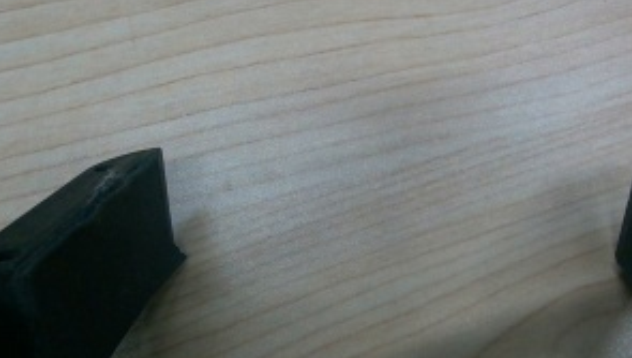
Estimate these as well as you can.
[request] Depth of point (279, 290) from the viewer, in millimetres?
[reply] 97 millimetres from the camera.
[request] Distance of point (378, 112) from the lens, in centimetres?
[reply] It's about 11.0 centimetres away.
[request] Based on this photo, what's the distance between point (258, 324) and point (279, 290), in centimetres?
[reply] ~0.8 centimetres
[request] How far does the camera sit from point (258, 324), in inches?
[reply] Close to 3.7 inches.
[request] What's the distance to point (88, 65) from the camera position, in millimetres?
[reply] Depth: 120 millimetres.
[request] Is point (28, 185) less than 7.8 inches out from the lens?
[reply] Yes.
